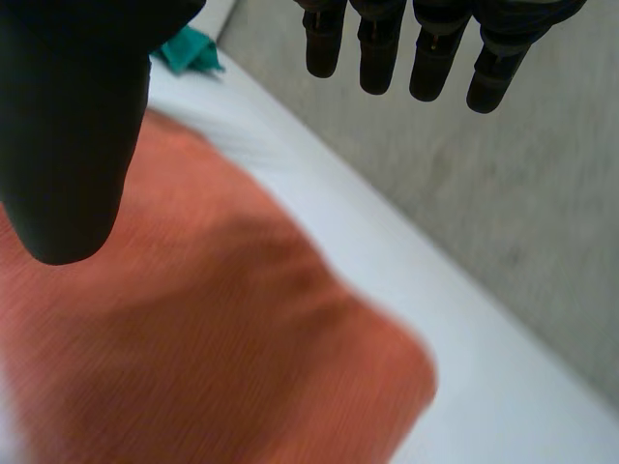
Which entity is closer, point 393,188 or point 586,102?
point 586,102

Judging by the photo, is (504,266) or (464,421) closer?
(464,421)

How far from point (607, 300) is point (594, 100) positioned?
27.7 centimetres

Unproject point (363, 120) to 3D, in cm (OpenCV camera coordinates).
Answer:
(10.6, -20.2, 70.9)

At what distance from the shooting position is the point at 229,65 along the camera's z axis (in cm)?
81.3

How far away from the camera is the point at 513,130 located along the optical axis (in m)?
0.575

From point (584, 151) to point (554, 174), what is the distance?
4.6 cm

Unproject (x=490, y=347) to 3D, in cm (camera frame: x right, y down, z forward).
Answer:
(21.6, 13.9, 44.4)

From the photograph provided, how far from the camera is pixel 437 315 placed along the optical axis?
0.423 metres

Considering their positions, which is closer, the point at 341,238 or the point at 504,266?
the point at 341,238

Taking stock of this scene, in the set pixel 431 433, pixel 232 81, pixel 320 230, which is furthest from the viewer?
pixel 232 81

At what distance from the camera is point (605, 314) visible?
52.4 centimetres

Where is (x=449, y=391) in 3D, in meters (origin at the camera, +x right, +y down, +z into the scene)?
(0.119, 0.136, 0.315)

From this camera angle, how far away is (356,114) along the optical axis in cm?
71.6

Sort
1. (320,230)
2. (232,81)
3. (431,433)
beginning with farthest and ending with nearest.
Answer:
(232,81)
(320,230)
(431,433)

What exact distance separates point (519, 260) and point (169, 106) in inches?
21.19

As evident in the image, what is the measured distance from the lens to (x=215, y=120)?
0.491 m

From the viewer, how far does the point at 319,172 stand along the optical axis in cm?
58.5

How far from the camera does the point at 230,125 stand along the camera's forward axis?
0.511 meters

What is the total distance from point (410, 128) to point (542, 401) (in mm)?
448

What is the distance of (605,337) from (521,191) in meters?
0.232

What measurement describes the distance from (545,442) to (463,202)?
1.199 feet

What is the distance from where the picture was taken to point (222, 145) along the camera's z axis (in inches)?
17.89
